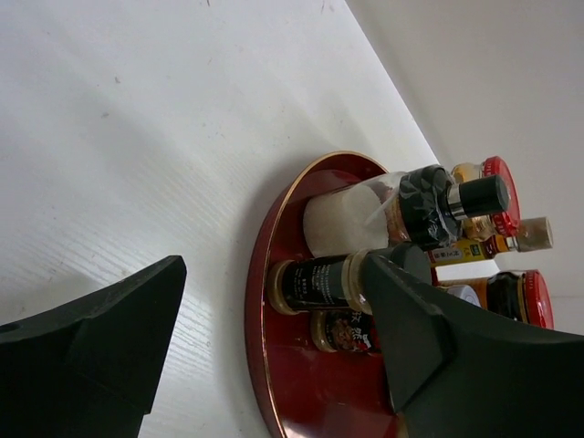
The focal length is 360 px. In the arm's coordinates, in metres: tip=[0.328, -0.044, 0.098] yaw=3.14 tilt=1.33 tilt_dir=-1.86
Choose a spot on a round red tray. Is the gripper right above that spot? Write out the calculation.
Round red tray: at (313, 394)
Where the gripper would land: (166, 284)
Offset right in the picture ~ 0.129 m
Offset up in the picture ~ -0.070 m
Picture right, in the arm's axes = (cos(yaw), sin(yaw)) = (cos(3.14), sin(3.14)) = (-1.000, 0.002)
Picture up, in the arm's axes = (-sin(yaw), cos(yaw)) = (-0.002, -1.000)
Move = offset right * picture right + offset up * picture up = 0.129 * (-1.000, 0.002) + (-0.070) * (-0.002, -1.000) = (-0.129, 0.070) m
Goal = tip + move = (0.328, -0.044) + (-0.129, 0.070) = (0.199, 0.026) m
Length of the move = sqrt((-0.129)**2 + 0.070**2) = 0.147 m
Lined up (within 0.02 m)? 0.147 >= 0.02, so no
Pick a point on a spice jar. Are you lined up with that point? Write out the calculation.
Spice jar: at (418, 205)
Where the gripper would land: (166, 284)
Offset right in the picture ~ 0.110 m
Offset up in the picture ~ 0.052 m
Picture right, in the arm's axes = (cos(yaw), sin(yaw)) = (cos(3.14), sin(3.14)) = (-1.000, 0.002)
Picture up, in the arm's axes = (-sin(yaw), cos(yaw)) = (-0.002, -1.000)
Move = offset right * picture right + offset up * picture up = 0.110 * (-1.000, 0.002) + 0.052 * (-0.002, -1.000) = (-0.110, -0.052) m
Goal = tip + move = (0.328, -0.044) + (-0.110, -0.052) = (0.218, -0.096) m
Length of the move = sqrt((-0.110)**2 + (-0.052)**2) = 0.122 m
Lined up (within 0.02 m)? 0.122 >= 0.02, so no
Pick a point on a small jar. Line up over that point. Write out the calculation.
Small jar: at (323, 283)
Where the gripper would land: (166, 284)
Offset right in the picture ~ 0.075 m
Offset up in the picture ~ 0.004 m
Picture right, in the arm's axes = (cos(yaw), sin(yaw)) = (cos(3.14), sin(3.14)) = (-1.000, 0.002)
Picture up, in the arm's axes = (-sin(yaw), cos(yaw)) = (-0.002, -1.000)
Move = offset right * picture right + offset up * picture up = 0.075 * (-1.000, 0.002) + 0.004 * (-0.002, -1.000) = (-0.075, -0.004) m
Goal = tip + move = (0.328, -0.044) + (-0.075, -0.004) = (0.253, -0.048) m
Length of the move = sqrt((-0.075)**2 + (-0.004)**2) = 0.075 m
Lined up before the move (within 0.02 m)? 0.075 >= 0.02, so no
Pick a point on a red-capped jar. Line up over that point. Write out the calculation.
Red-capped jar: at (477, 228)
Where the gripper would land: (166, 284)
Offset right in the picture ~ 0.189 m
Offset up in the picture ~ 0.051 m
Picture right, in the arm's axes = (cos(yaw), sin(yaw)) = (cos(3.14), sin(3.14)) = (-1.000, 0.002)
Picture up, in the arm's axes = (-sin(yaw), cos(yaw)) = (-0.002, -1.000)
Move = offset right * picture right + offset up * picture up = 0.189 * (-1.000, 0.002) + 0.051 * (-0.002, -1.000) = (-0.189, -0.051) m
Goal = tip + move = (0.328, -0.044) + (-0.189, -0.051) = (0.139, -0.095) m
Length of the move = sqrt((-0.189)**2 + (-0.051)**2) = 0.196 m
Lined up before the move (within 0.02 m)? 0.196 >= 0.02, so no
